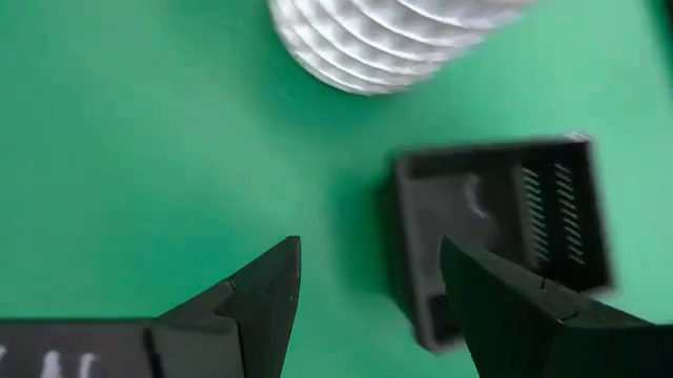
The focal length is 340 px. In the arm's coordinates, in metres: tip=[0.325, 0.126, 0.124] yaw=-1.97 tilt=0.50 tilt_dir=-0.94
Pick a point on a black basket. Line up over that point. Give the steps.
Black basket: pixel (501, 195)
Going straight down, the gripper lands at: (299, 228)
Offset right in the picture ≈ 0.171 m
Offset up in the picture ≈ 0.027 m
Picture right, in the arm's axes = (cos(yaw), sin(yaw)) = (cos(-1.97), sin(-1.97)) = (-0.389, -0.921)
Picture up, in the arm's axes = (-sin(yaw), cos(yaw)) = (0.921, -0.389)
Move = offset right × picture right + offset up × picture up = 0.171 × (-0.389, -0.921) + 0.027 × (0.921, -0.389) = (-0.042, -0.168) m
Goal = tip + move = (0.325, 0.126) + (-0.042, -0.168) = (0.283, -0.042) m
Length of the move = √((-0.042)² + (-0.168)²) = 0.173 m
Lined up before moving (within 0.02 m)? 0.173 ≥ 0.02, so no
